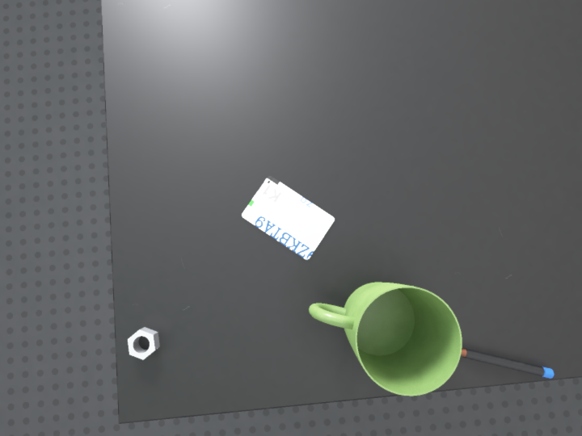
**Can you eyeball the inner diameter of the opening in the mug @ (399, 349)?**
About 0.080 metres

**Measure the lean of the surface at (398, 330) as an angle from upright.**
About 90 degrees

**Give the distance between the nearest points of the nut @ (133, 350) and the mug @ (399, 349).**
About 0.161 metres

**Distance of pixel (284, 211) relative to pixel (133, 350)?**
About 0.206 metres

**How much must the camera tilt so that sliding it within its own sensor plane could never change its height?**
About 6 degrees

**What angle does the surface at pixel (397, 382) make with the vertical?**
About 1 degree

